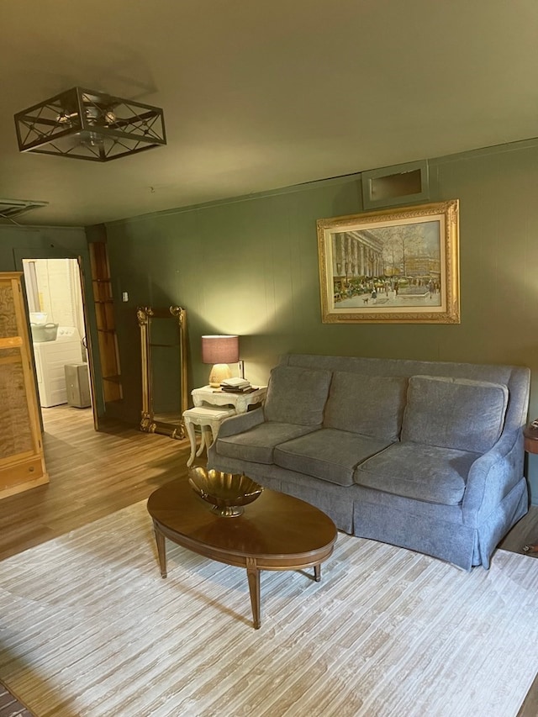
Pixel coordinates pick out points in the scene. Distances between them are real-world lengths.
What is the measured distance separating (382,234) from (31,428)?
11.0ft

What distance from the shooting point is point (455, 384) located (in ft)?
11.0

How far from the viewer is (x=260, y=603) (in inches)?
98.7

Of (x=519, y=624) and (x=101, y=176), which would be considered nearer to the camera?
(x=519, y=624)

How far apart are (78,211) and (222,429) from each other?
2.79 m

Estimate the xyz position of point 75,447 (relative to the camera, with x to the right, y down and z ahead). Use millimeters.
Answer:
(-2088, 960, 5488)

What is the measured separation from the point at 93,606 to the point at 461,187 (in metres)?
3.45

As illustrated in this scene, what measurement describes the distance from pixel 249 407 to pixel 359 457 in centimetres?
157

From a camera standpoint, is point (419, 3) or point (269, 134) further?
point (269, 134)

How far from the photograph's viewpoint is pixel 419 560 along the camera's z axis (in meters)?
2.91

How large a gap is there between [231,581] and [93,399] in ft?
12.3

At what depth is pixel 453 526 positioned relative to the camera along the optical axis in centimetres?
278

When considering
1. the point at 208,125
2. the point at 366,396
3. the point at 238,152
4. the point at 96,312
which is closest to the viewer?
the point at 208,125

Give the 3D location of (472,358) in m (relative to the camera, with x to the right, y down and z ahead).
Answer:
(1.46, 0.00, 3.64)

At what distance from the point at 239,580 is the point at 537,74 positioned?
2.82 meters

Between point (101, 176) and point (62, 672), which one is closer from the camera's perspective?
point (62, 672)

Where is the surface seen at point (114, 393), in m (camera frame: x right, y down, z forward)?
(-2.01, 0.46, 6.64)

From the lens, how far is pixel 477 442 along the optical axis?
3.18 m

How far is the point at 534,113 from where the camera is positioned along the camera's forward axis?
265 cm

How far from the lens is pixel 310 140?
2988mm

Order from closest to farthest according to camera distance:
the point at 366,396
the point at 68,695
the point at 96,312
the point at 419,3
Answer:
the point at 419,3 < the point at 68,695 < the point at 366,396 < the point at 96,312

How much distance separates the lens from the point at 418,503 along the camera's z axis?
291 centimetres

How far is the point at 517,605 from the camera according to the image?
246cm
